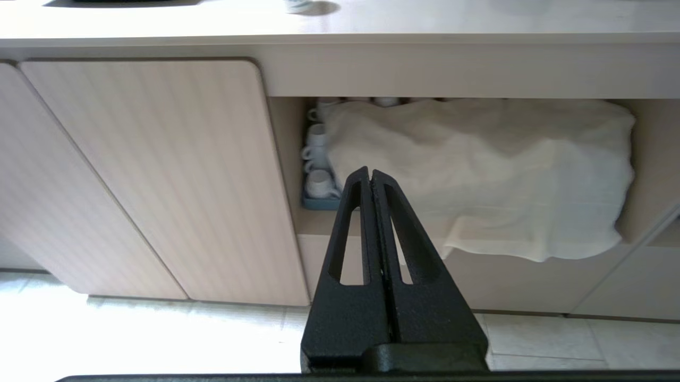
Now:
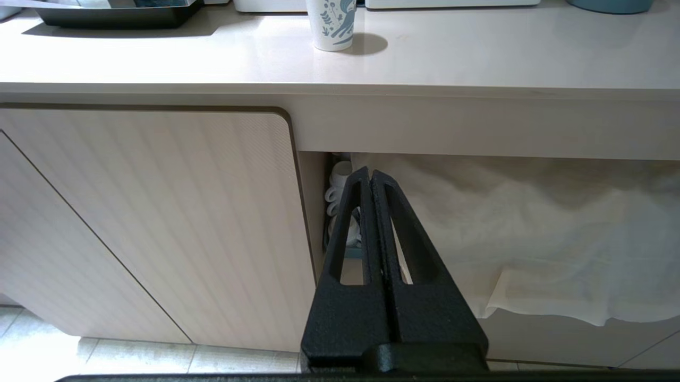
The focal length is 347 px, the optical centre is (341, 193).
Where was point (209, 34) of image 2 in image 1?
[196, 4]
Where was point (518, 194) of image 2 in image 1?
[465, 146]
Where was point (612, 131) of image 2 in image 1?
[513, 73]
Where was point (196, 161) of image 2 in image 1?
[187, 108]
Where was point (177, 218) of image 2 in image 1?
[173, 164]
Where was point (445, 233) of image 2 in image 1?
[405, 182]
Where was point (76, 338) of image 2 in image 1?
[84, 296]
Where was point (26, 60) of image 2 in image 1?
[49, 26]
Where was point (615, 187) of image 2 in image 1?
[547, 137]
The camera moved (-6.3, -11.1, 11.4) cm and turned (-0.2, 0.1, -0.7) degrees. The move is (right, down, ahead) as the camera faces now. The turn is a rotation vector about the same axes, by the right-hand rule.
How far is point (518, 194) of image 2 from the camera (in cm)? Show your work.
Same point in image 1: (465, 146)
Lens distortion: small
Without the rotation = (465, 146) rotated by (0.2, -0.1, 0.7) degrees = (465, 146)
Shift in x = 465 − 518 = -53 px
Pixels from centre = 465 − 341 = 124 px
Depth = (focal length × move right − pixels from centre × move ahead) / shift = (347 × (-6.3) − 124 × 11.4) / (-53) = (-2186.1 − 1413.6) / (-53) = -3599.7 / (-53) = 67.9 cm
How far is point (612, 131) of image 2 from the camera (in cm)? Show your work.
Same point in image 1: (513, 73)
Lens distortion: small
Without the rotation = (513, 73) rotated by (0.2, -0.1, 0.7) degrees = (514, 74)
Shift in x = 514 − 612 = -98 px
Pixels from centre = 514 − 341 = 173 px
Depth = (focal length × move right − pixels from centre × move ahead) / shift = (347 × (-6.3) − 173 × 11.4) / (-98) = (-2186.1 − 1972.2) / (-98) = -4158.3 / (-98) = 42.4 cm
